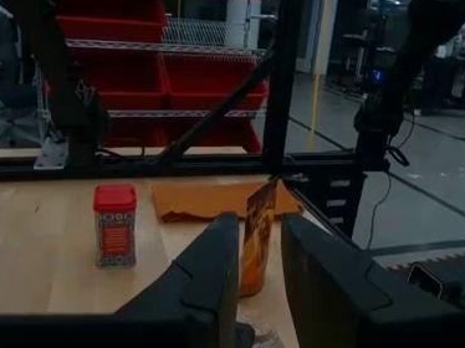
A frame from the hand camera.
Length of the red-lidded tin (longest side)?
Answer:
9.2 centimeters.
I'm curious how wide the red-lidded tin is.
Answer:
4.0 centimeters.
